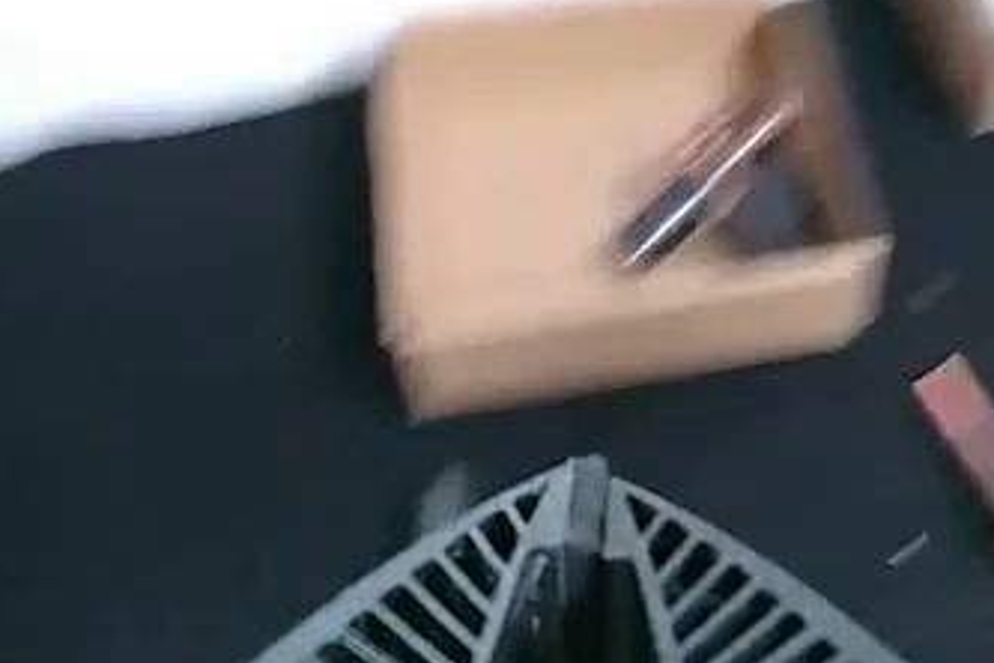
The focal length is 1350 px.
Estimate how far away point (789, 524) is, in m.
0.431
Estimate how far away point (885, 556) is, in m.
0.425
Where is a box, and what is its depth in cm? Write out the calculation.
Pixel: (523, 126)
Endpoints: (376, 226), (864, 154)
Size in pixels = √((864 − 376)² + (226 − 154)²) = 493 px
Actual size ≈ 17.8 cm
Depth = focal length × actual size / size in pixels = 1350 × 17.8 / 493 = 48.7 cm
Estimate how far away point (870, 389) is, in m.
0.460
